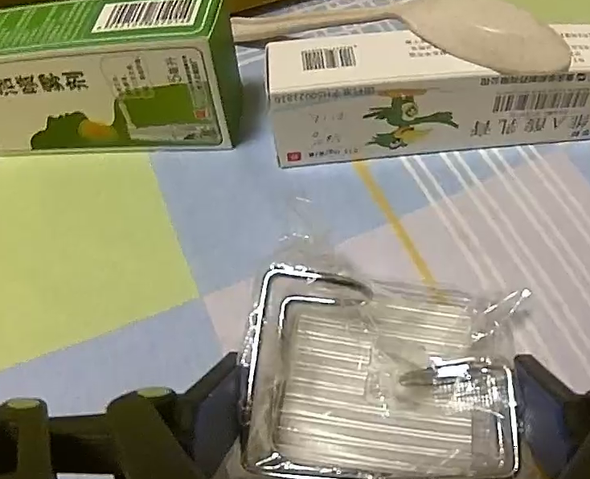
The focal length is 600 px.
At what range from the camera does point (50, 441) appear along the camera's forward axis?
85mm

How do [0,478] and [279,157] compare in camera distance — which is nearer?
[0,478]

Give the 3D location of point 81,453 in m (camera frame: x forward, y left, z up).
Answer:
(0.090, 0.036, -0.035)

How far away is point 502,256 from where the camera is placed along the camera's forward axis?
19.4cm

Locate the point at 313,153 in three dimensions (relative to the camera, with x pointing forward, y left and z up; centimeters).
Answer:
(21.3, -0.6, 3.1)

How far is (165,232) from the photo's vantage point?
0.682 feet

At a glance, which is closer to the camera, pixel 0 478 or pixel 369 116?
pixel 0 478

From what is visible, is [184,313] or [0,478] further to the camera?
[184,313]

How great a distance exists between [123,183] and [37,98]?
46mm

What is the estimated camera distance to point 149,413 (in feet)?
0.307

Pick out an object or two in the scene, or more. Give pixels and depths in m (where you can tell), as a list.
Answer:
- white medicine box [435,102]: 0.195 m
- table [10,230]: 0.213 m
- green medicine box [89,85]: 0.198 m
- beige spoon [469,28]: 0.186 m
- clear plastic-wrapped hook pack [382,390]

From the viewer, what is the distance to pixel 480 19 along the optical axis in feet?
0.608

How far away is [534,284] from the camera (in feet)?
0.615

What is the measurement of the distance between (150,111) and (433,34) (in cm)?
10.2

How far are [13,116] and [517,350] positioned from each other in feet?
0.655

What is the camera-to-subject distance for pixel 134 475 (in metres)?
0.076

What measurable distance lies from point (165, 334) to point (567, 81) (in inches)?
6.30

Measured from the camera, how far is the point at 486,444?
145 mm
